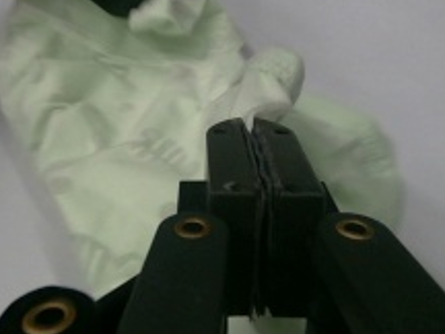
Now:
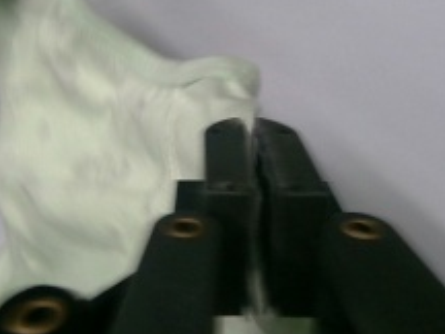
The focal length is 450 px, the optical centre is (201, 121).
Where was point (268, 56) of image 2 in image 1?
out of view
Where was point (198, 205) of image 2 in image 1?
on the gripper
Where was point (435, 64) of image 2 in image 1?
out of view
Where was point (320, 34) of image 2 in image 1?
out of view
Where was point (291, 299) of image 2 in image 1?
on the gripper
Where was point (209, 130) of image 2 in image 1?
on the gripper
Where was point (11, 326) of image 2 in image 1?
on the gripper
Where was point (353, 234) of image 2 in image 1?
on the gripper
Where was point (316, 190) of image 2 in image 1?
on the gripper
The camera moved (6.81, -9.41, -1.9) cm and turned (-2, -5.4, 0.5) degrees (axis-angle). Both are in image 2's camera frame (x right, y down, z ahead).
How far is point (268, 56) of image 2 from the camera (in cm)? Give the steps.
Same point in image 1: out of view, so can't triangulate
Depth ≈ 32.2 cm
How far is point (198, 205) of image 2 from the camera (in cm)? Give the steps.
Same point in image 1: it moves with the camera, so can't triangulate
Depth ≈ 8.2 cm
